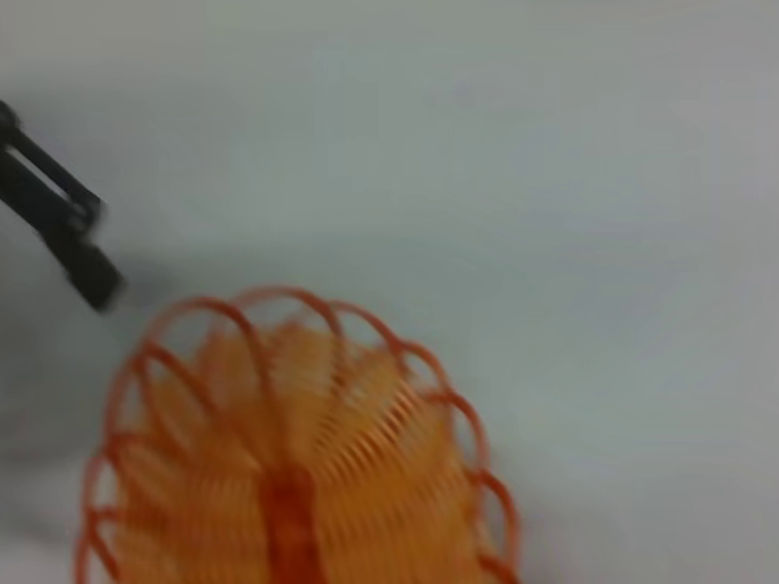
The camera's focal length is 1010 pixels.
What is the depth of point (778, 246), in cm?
42.9
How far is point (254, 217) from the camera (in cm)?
43.4
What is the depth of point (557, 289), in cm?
41.2
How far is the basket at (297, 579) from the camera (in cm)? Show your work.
Physical size ~ 13.8 cm
Edges: (84, 526), (517, 526)
Size in pixels = 517 - 84 = 433 px
Distance from the camera = focal length * physical size / size in pixels = 1010 * 13.8 / 433 = 32.2 cm
